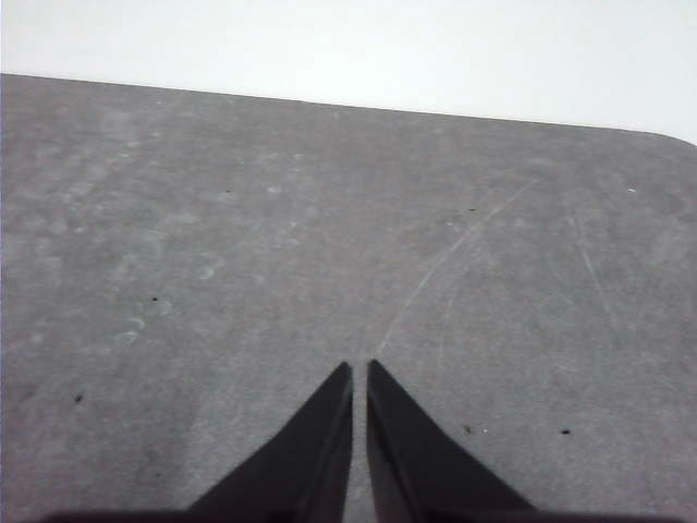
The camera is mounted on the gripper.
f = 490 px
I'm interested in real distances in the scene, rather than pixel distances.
How far is point (369, 52) to point (136, 357)?
51.6 centimetres.
If you measured from the camera, would point (142, 184) or point (653, 343) be closer?
Point (653, 343).
Hey, which is nearer the camera, point (369, 52) or point (136, 357)?
Point (136, 357).
What is the depth value of point (181, 449)?
22.8 centimetres.
Is point (305, 312) set back farther from the camera than point (19, 386)?
Yes.
